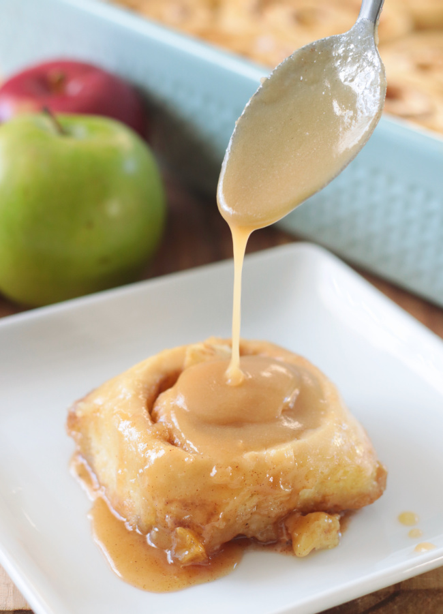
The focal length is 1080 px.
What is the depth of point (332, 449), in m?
0.31
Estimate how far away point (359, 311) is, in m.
0.39
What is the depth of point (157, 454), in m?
0.30
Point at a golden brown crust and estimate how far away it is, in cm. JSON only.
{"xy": [206, 478], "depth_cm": 29.8}
